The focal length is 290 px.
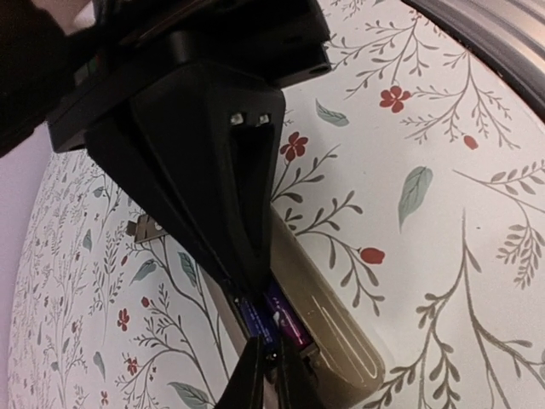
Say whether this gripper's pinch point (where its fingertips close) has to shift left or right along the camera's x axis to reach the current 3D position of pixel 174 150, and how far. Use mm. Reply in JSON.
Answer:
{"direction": "left", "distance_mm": 25}

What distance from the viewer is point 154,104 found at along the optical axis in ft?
0.22

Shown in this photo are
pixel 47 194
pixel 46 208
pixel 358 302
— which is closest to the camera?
pixel 358 302

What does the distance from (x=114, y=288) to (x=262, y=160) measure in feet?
0.57

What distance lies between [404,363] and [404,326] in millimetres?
15

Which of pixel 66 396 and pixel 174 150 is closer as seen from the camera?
pixel 174 150

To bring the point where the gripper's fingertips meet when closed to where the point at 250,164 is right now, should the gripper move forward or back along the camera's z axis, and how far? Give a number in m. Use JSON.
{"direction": "forward", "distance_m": 0.018}

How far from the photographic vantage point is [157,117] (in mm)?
68

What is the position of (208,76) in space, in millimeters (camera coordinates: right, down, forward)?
(-15, -29, 63)

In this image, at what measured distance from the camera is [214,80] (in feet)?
0.21

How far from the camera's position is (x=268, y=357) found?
91mm

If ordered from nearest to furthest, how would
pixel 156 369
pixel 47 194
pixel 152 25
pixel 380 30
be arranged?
pixel 152 25, pixel 156 369, pixel 380 30, pixel 47 194

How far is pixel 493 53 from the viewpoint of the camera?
0.13m

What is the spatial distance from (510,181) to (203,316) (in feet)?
0.54

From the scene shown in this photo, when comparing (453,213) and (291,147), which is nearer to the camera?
(453,213)

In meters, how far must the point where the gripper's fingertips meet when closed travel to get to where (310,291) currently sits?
0.03

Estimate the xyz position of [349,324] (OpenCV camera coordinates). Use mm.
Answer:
(31, 48, 104)

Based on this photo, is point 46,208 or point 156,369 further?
point 46,208

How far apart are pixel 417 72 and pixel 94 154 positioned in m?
0.16

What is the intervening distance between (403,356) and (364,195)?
7.2 centimetres

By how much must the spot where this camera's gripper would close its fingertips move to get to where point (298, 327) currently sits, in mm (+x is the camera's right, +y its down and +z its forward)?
(10, -5, 5)

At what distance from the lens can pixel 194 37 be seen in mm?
62

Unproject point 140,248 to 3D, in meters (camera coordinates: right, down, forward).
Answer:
(-0.098, 0.036, 0.202)

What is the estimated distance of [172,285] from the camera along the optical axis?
6.62 inches

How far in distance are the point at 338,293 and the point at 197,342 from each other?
8.1 cm

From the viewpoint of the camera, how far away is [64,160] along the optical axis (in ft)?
1.51

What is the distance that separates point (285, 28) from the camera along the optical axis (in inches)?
2.94
